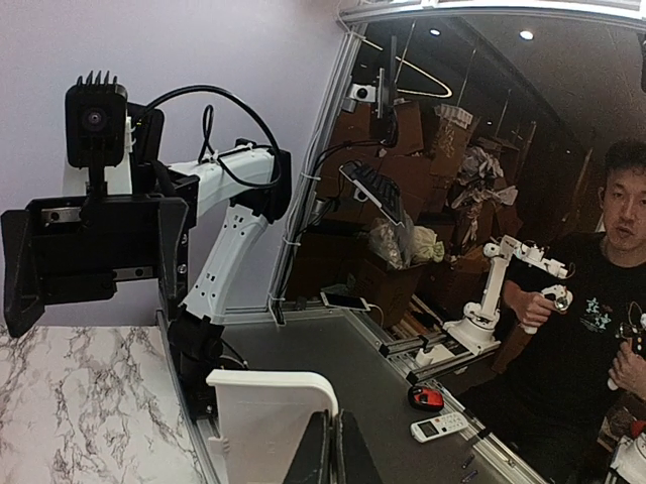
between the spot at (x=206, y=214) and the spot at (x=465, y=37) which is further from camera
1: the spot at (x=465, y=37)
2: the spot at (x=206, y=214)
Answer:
1
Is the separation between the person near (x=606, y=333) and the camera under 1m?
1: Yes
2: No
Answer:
1
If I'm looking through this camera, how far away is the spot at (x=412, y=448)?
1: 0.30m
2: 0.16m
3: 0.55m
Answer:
3
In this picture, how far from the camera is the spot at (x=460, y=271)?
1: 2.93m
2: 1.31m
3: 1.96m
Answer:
1
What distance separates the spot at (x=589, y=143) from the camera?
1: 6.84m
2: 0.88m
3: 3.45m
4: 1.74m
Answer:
3
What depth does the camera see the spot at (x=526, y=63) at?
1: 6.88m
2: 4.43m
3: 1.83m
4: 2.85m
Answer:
4
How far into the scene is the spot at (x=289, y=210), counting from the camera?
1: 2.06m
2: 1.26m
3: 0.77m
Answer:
3
